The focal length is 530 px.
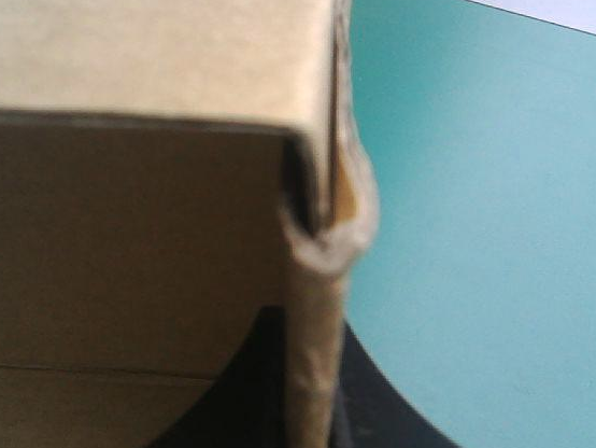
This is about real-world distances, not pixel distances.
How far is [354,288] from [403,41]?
0.21 metres

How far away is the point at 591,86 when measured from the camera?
0.35 m

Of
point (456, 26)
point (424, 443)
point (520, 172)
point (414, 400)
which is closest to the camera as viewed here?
point (424, 443)

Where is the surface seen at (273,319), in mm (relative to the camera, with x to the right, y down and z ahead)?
(-5, 20, 111)

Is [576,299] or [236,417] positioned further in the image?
[576,299]

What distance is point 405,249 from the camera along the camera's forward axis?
0.27 metres

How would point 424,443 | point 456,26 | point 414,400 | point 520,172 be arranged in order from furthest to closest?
point 456,26, point 520,172, point 414,400, point 424,443

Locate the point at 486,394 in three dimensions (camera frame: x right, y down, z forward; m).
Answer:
(0.081, 0.073, 0.232)

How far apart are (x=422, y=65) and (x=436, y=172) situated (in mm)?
100

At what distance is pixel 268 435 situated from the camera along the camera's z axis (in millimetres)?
72

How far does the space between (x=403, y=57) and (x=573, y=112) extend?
0.375 ft

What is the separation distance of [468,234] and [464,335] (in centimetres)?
5.8

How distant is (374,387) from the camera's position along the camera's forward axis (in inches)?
3.41

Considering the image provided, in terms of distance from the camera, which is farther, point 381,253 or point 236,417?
point 381,253

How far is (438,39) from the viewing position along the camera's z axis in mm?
383

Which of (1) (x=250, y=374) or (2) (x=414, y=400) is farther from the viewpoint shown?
(2) (x=414, y=400)

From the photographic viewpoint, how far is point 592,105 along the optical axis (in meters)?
0.34

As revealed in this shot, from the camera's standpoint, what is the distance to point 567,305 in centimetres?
25.6

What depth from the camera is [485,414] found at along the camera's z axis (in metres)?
0.23

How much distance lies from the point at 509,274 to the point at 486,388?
61mm

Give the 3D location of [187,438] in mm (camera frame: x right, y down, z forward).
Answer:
(-14, 28, 71)

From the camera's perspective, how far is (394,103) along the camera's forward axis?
1.117ft

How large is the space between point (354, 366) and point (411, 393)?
0.500ft
